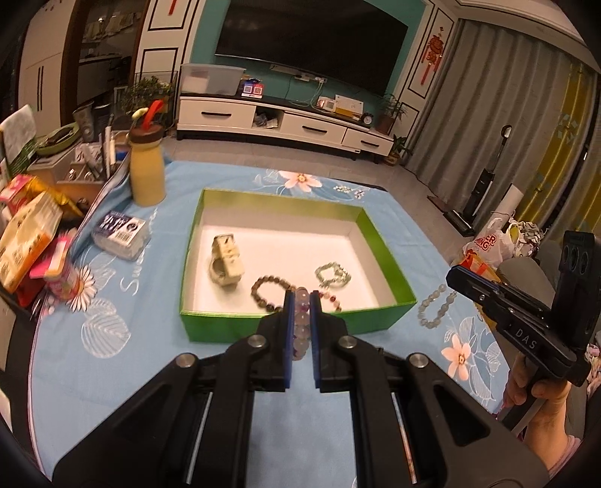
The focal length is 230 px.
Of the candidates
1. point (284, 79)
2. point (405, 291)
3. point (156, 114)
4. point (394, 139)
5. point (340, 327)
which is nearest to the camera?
point (340, 327)

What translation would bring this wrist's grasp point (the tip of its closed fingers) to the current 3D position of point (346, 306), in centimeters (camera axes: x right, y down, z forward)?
(6.7, 6.5, 19.1)

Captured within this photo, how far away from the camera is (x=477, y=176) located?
1.758 m

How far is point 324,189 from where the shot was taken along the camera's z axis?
57.7cm

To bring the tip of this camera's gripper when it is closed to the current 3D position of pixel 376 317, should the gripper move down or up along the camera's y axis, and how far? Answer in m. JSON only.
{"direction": "down", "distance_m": 0.061}

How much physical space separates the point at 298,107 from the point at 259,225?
1.705 m

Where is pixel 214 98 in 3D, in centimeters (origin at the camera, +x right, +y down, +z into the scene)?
(-63.3, -103.4, 139.5)

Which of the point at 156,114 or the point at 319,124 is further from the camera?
the point at 319,124

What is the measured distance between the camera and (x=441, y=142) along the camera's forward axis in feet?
7.002

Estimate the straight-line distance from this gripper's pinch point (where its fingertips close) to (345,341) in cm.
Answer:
5.5

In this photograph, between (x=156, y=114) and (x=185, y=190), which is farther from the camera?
(x=156, y=114)

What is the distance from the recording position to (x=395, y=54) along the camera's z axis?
1.628 metres

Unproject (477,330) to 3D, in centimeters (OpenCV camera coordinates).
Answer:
(37.2, 19.4, 34.9)

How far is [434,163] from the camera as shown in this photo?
7.472ft

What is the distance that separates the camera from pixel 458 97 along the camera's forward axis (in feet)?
5.783

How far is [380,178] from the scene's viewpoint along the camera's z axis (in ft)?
6.899

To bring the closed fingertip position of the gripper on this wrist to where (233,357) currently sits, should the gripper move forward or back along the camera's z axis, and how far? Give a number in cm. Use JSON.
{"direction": "back", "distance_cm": 6.1}

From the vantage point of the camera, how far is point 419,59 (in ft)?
5.645

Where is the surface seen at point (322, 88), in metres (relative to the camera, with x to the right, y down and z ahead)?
(0.206, -1.422, 1.857)

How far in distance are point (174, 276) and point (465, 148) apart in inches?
105.02

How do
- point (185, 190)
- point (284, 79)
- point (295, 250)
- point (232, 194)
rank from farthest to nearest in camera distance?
point (284, 79) → point (185, 190) → point (295, 250) → point (232, 194)

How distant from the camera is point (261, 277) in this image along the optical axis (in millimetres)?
314

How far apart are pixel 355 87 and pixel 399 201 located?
1.218m

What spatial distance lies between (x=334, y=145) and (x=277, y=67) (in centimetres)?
91.3

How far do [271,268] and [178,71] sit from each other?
1.993m

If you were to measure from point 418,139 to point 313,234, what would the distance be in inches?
109.42

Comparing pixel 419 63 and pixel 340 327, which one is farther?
pixel 419 63
